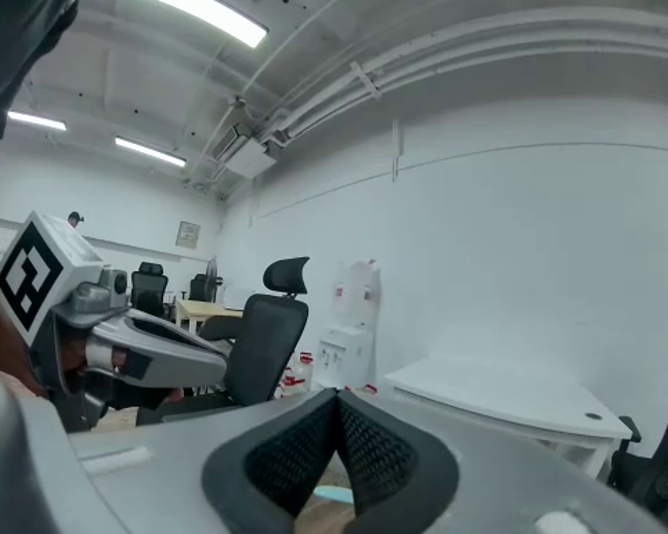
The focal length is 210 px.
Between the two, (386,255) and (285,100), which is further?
(285,100)

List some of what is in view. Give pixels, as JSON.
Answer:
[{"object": "teal broom", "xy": [331, 495]}]

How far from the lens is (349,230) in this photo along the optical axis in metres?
1.812

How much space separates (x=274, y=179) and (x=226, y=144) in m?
0.866

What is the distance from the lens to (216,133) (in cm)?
239.4

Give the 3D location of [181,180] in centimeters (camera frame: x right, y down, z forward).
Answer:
(-345.1, -205.1, 407.6)

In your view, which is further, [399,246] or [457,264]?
[399,246]

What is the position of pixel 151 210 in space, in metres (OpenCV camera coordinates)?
(-3.933, -1.310, 3.682)

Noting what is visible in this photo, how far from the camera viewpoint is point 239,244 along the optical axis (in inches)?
139.80

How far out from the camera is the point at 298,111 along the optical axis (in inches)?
70.42

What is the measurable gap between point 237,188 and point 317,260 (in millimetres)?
3418

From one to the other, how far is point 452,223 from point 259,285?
7.859ft

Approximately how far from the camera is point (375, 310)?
1.443 meters

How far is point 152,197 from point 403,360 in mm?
5480

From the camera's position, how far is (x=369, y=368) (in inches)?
54.51

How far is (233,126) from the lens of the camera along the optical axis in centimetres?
227.4

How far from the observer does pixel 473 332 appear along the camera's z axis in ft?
3.265

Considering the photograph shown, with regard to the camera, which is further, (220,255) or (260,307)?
(220,255)
